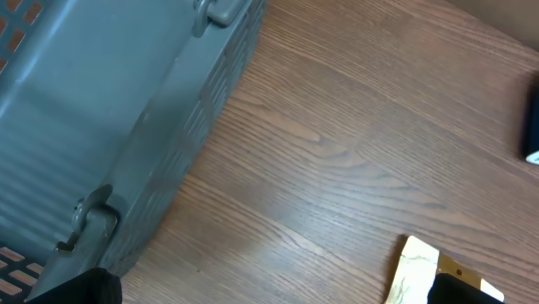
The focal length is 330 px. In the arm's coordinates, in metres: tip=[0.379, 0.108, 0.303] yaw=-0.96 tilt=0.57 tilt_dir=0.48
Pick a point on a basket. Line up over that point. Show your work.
Basket: at (69, 110)
Spot straight below the gripper: (250, 226)
Error right in the picture: about -0.223 m
Error up in the picture: about 0.139 m
Picture right, in the arm's axes = (cos(yaw), sin(yaw)) = (cos(-0.96), sin(-0.96)) = (0.574, -0.819)
Picture up, in the arm's axes = (-sin(yaw), cos(yaw)) = (0.819, 0.574)
Move = error right * picture right + error up * picture up = -0.223 * (0.574, -0.819) + 0.139 * (0.819, 0.574) = (-0.014, 0.262) m
New position = tip + move = (0.379, 0.108) + (-0.014, 0.262) = (0.365, 0.370) m
Distance to move = sqrt((-0.014)^2 + 0.262^2) = 0.262 m
Lined up already (within 0.02 m)? 0.262 >= 0.02, so no
